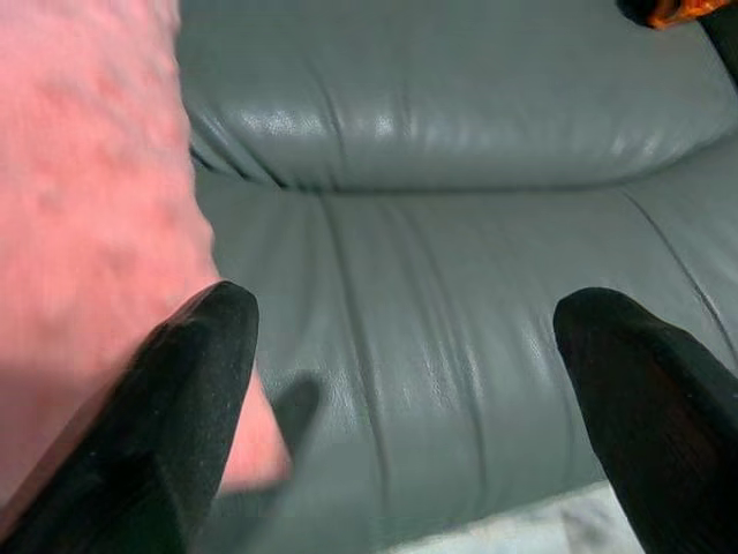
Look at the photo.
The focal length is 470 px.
Which is nearer in depth, the surface at <412, 227> or the surface at <238, 330>?
A) the surface at <238, 330> B) the surface at <412, 227>
Answer:
A
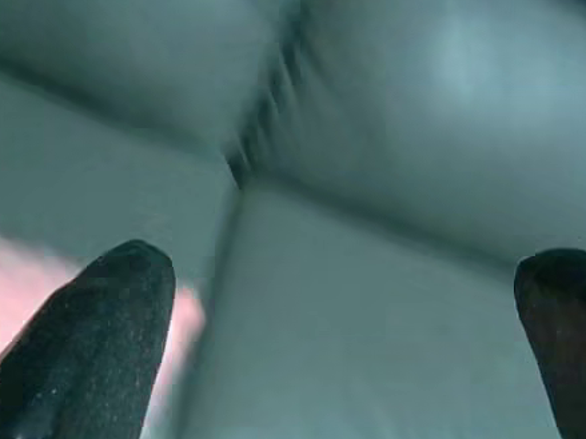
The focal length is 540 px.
Which is nearer in depth, the surface at <418, 394> or the surface at <558, 55>?
A) the surface at <418, 394> B) the surface at <558, 55>
Answer:
A
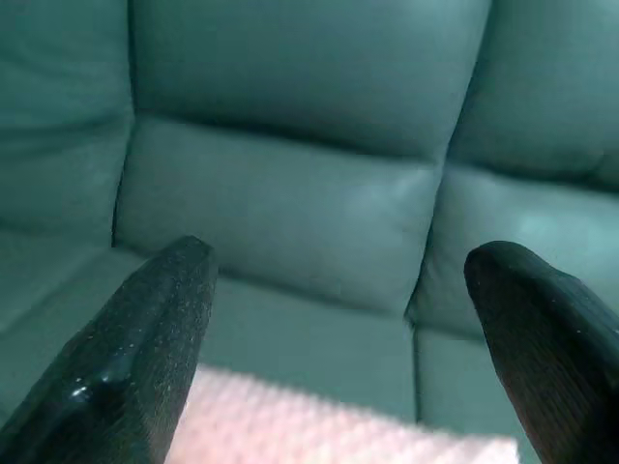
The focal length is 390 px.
Which is nearer in depth, the surface at <202, 425> or the surface at <561, 409>?
A) the surface at <202, 425> B) the surface at <561, 409>
Answer:
B
